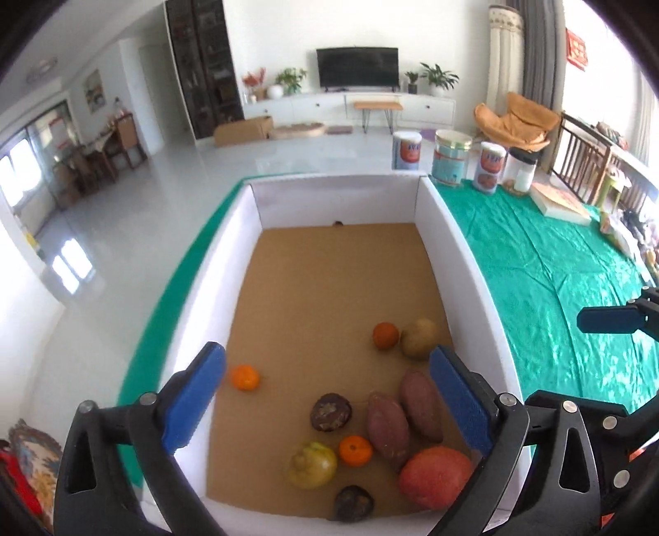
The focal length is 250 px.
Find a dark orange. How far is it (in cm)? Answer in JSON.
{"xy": [386, 336], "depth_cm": 27.8}
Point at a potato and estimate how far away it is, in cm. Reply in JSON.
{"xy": [419, 337], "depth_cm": 25.9}
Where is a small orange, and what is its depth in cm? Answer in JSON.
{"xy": [245, 377], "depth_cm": 25.8}
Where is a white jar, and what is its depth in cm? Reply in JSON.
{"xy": [523, 173], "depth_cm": 46.4}
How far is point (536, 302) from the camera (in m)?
0.304
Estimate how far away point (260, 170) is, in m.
1.979
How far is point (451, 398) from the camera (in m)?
0.085
